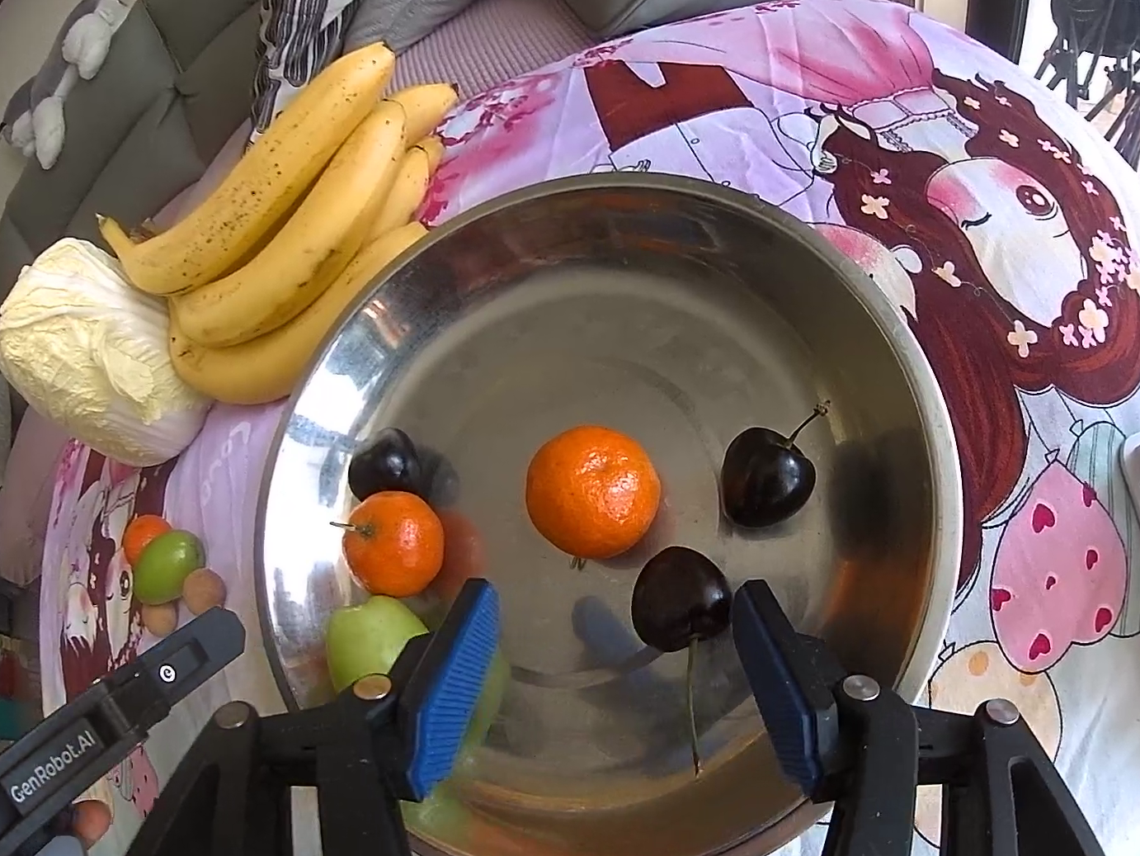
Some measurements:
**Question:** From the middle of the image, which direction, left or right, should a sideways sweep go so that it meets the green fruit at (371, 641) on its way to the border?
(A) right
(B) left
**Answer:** B

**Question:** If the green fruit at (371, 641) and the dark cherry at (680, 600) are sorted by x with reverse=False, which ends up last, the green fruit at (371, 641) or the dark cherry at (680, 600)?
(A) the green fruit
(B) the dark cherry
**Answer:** B

